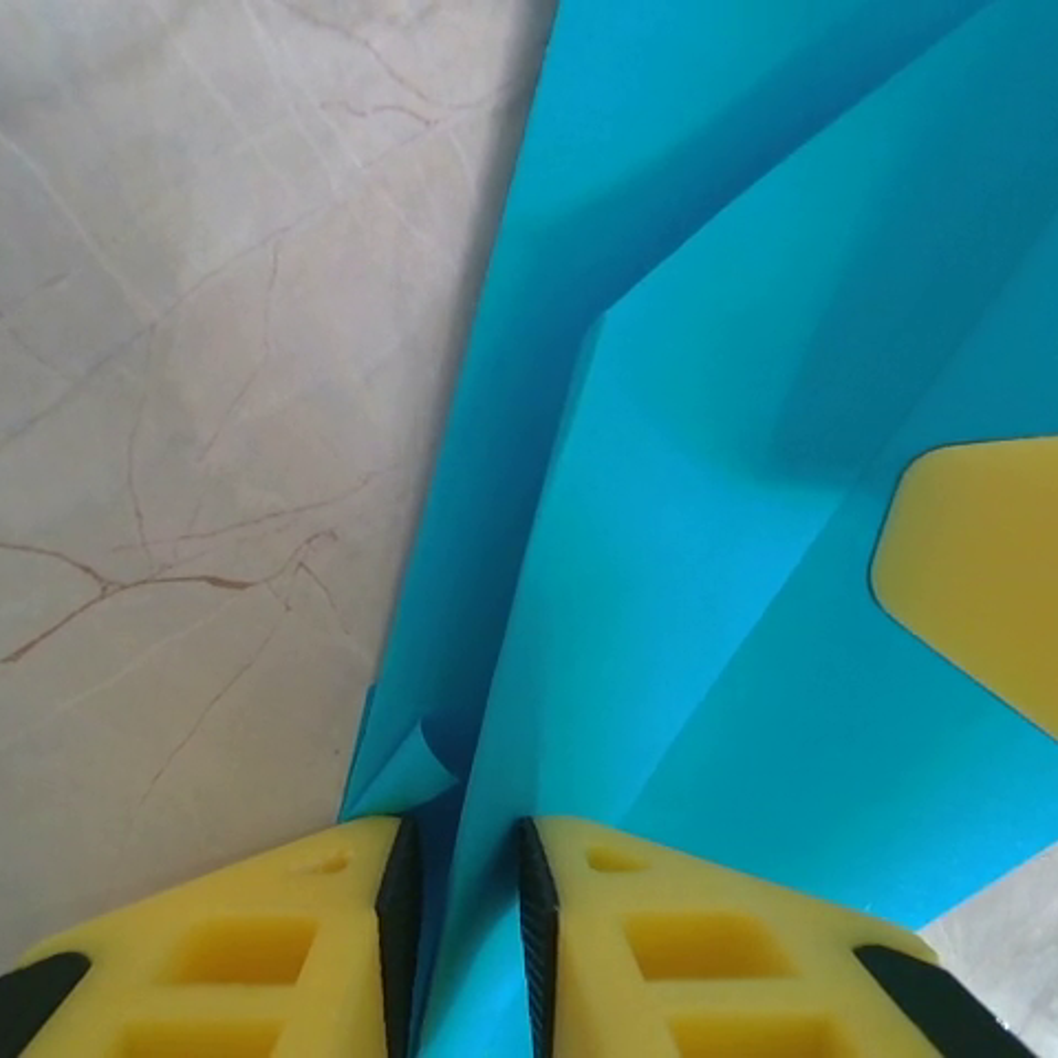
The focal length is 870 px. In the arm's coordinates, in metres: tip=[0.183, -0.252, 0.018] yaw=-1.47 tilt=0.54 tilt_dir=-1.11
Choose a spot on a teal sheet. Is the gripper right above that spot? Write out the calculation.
Teal sheet: pixel (920, 199)
Spot straight below the gripper: (466, 859)
Gap right in the picture ≈ 0.050 m
Gap up in the picture ≈ 0.068 m
Picture right, in the arm's axes = (cos(yaw), sin(yaw)) = (cos(-1.47), sin(-1.47)) = (0.101, -0.995)
Picture up, in the arm's axes = (-sin(yaw), cos(yaw)) = (0.995, 0.101)
Move = gap right × picture right + gap up × picture up = 0.050 × (0.101, -0.995) + 0.068 × (0.995, 0.101) = (0.073, -0.043) m
New position = tip + move = (0.183, -0.252) + (0.073, -0.043) = (0.256, -0.295) m
Distance to move = √(0.073² + (-0.043)²) = 0.085 m
Lined up (within 0.02 m)? 0.085 ≥ 0.02, so no
